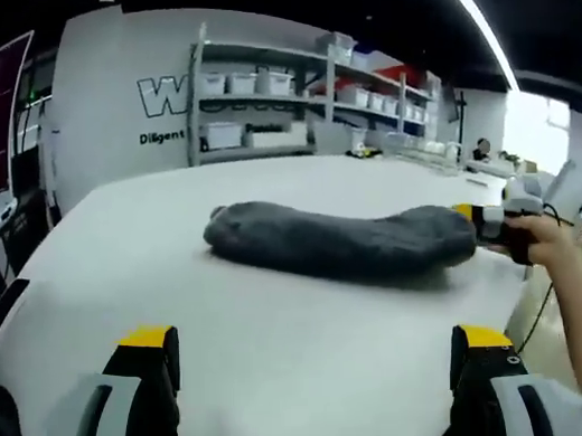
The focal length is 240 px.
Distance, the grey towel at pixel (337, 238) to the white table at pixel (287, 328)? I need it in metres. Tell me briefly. Around 0.116 m, point to point.
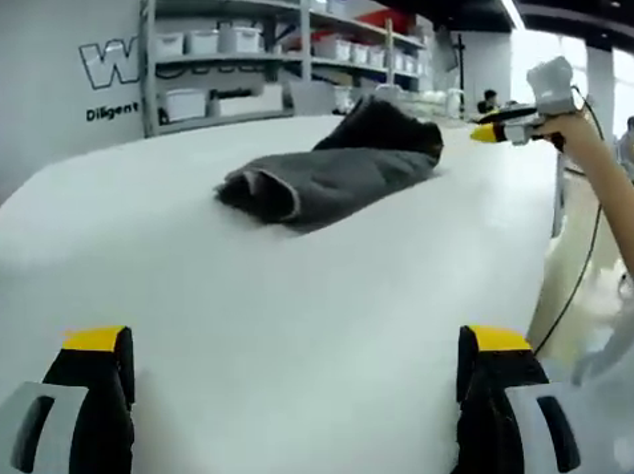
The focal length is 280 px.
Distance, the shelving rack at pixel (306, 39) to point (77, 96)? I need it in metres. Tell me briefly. Around 2.242 m, point to point.
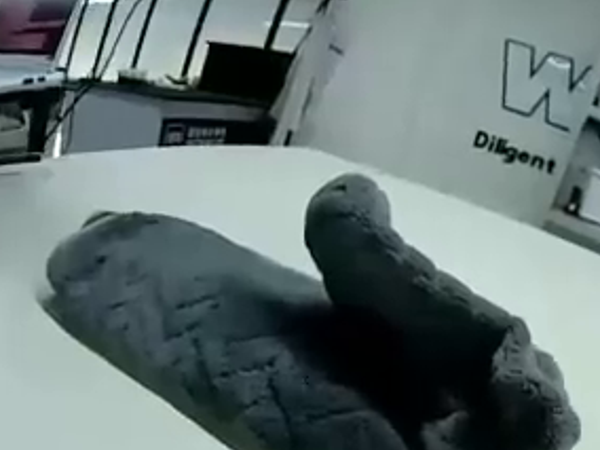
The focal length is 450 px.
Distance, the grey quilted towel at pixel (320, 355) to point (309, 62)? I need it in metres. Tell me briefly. Around 2.646 m, point to point.
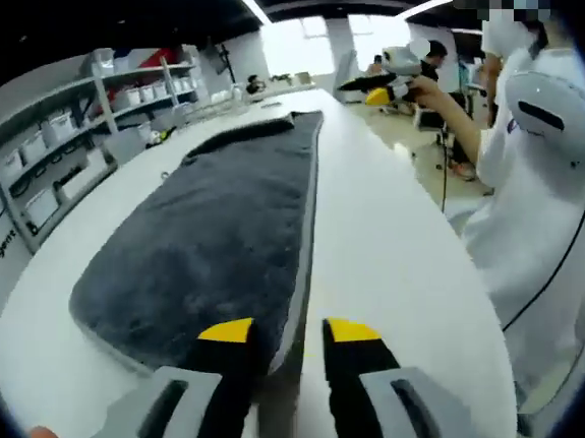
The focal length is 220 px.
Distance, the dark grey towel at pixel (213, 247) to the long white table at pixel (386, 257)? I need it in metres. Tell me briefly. Around 0.140 m, point to point.
